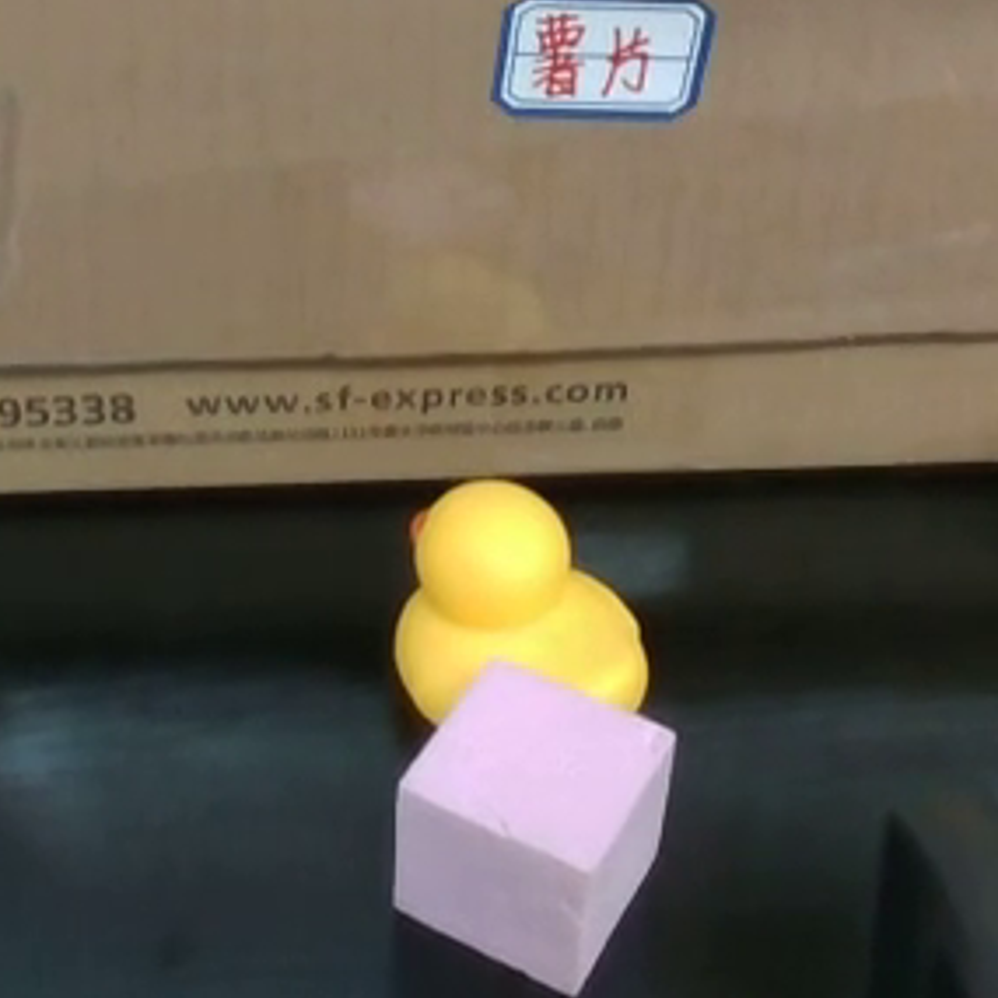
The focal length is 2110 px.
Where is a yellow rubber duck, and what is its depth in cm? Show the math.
Pixel: (506, 593)
Opposite edges: (407, 605), (606, 591)
Size in the image = √((606 − 407)² + (605 − 591)²) = 199 px
True size ≈ 4.0 cm
Depth = focal length × true size ÷ size in the image = 2110 × 4.0 ÷ 199 = 42.4 cm
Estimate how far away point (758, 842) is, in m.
0.405
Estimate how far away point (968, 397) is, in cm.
46.8
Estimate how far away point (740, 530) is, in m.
0.472
